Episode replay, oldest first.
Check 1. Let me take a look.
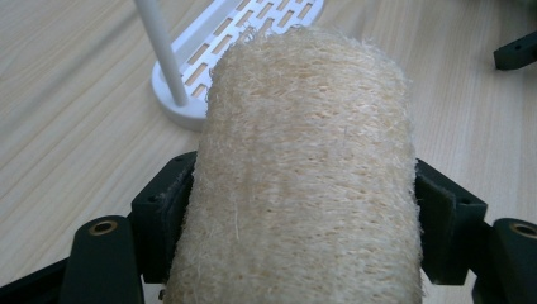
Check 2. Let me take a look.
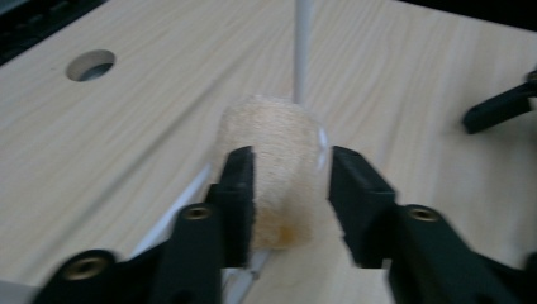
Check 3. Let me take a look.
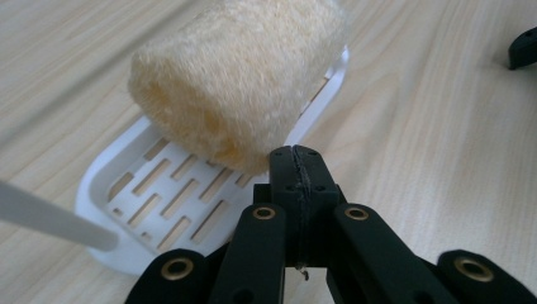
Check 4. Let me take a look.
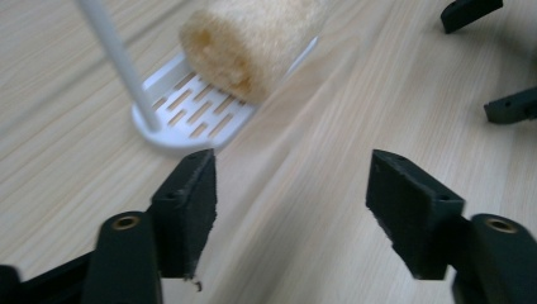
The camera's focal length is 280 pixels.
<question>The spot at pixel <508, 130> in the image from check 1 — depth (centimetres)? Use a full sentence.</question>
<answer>From the lens, the spot at pixel <508, 130> in the image from check 1 is about 17.7 centimeters away.</answer>
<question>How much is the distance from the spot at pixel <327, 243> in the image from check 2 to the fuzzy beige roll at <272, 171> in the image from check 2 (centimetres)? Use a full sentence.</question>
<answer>From the spot at pixel <327, 243> in the image from check 2 to the fuzzy beige roll at <272, 171> in the image from check 2 it is 6.7 centimeters.</answer>
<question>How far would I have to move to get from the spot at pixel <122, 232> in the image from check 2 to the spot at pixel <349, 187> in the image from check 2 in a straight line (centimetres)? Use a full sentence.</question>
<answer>The vector from the spot at pixel <122, 232> in the image from check 2 to the spot at pixel <349, 187> in the image from check 2 has a length of 16.2 centimeters.</answer>
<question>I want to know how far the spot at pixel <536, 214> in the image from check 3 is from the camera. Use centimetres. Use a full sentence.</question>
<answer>The spot at pixel <536, 214> in the image from check 3 appears at a camera distance of 13.5 centimeters.</answer>
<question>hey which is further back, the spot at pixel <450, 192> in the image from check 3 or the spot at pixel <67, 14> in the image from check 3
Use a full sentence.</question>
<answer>For the spot at pixel <450, 192> in the image from check 3 versus the spot at pixel <67, 14> in the image from check 3, the deeper object is the spot at pixel <67, 14> in the image from check 3.</answer>
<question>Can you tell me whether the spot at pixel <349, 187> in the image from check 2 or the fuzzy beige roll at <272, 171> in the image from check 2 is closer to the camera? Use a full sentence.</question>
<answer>Of the spot at pixel <349, 187> in the image from check 2 and the fuzzy beige roll at <272, 171> in the image from check 2, nearest the camera position is the spot at pixel <349, 187> in the image from check 2.</answer>
